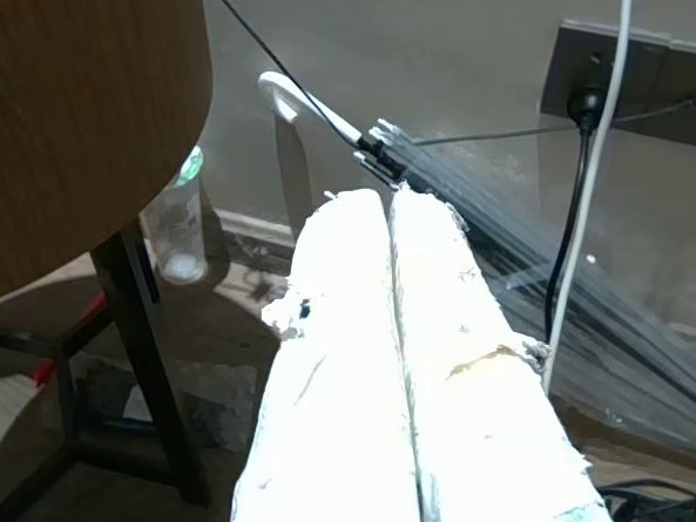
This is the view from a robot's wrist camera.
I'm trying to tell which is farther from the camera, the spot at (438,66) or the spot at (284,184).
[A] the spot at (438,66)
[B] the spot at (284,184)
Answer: B
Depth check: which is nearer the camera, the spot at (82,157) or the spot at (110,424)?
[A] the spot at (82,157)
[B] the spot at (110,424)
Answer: A
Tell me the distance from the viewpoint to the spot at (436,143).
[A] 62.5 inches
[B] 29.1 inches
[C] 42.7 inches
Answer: B
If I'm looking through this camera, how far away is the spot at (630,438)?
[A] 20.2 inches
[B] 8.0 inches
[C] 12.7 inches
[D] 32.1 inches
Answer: D
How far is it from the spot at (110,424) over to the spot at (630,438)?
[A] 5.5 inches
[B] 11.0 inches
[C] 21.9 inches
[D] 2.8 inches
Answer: C
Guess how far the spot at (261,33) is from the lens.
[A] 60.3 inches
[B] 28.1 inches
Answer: B
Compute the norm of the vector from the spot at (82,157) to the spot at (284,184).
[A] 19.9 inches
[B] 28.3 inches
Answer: A
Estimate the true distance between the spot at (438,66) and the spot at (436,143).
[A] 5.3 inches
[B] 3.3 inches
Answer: B
